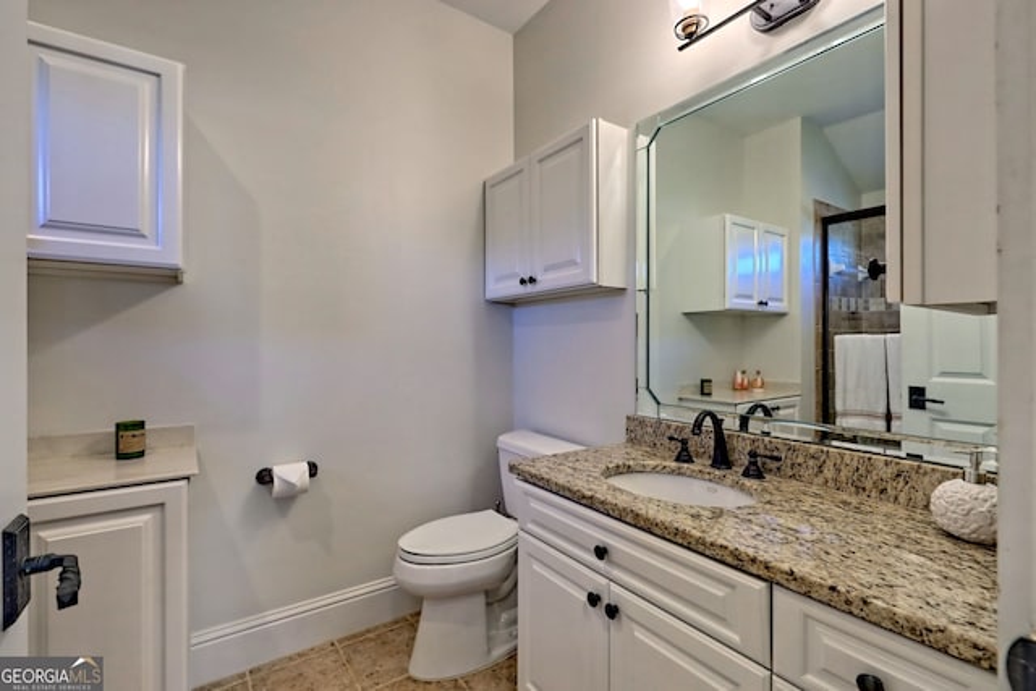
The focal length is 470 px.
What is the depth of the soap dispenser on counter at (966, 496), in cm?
89.9
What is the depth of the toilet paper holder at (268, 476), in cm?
181.2
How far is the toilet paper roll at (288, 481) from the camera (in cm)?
177.8
